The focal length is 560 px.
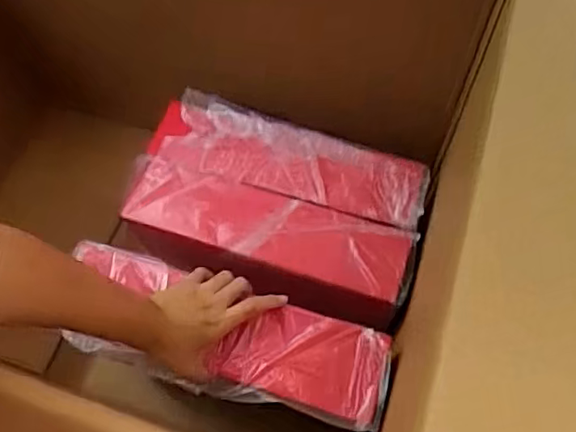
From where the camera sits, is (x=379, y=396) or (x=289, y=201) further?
(x=289, y=201)

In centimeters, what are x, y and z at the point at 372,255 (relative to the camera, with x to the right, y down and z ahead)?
(9.9, 4.6, 65.6)

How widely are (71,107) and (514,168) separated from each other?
0.782 metres

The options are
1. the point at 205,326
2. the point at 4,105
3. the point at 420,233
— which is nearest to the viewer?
the point at 205,326

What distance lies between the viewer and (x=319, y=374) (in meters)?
0.581

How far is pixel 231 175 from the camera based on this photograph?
72.2cm

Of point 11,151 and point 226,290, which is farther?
point 11,151

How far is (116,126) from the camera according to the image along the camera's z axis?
1010mm

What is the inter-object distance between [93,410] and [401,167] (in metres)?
0.502

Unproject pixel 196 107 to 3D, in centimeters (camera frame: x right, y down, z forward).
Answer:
(-12.6, -15.1, 78.0)

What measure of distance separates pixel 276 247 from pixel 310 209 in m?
0.065

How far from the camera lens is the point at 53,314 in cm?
43.0

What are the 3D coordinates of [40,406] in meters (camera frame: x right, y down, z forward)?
(-0.147, 0.113, 0.334)

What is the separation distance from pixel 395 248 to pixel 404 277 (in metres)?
0.035

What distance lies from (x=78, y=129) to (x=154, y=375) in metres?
0.601

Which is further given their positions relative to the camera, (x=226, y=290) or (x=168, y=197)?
(x=168, y=197)

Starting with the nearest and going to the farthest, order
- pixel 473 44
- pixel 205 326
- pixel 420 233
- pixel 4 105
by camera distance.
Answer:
1. pixel 205 326
2. pixel 473 44
3. pixel 420 233
4. pixel 4 105

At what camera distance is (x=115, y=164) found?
1079 millimetres

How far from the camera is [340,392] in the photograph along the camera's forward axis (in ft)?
1.882

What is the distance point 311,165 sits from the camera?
0.722m

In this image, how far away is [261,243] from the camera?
27.51 inches

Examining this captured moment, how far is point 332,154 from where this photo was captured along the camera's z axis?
72.3 cm

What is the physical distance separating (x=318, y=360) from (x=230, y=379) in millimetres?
93
